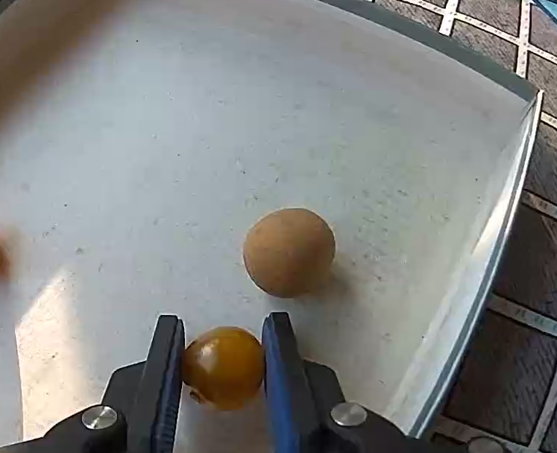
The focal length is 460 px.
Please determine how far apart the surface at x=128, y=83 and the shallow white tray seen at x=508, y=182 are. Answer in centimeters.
14.4cm

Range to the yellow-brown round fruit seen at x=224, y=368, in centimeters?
10.7cm

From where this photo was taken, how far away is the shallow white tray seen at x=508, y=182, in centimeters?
12.5cm

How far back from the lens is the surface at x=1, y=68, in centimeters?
16.7cm

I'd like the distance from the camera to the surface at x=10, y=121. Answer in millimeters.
164mm

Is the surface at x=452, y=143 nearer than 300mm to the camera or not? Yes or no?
yes

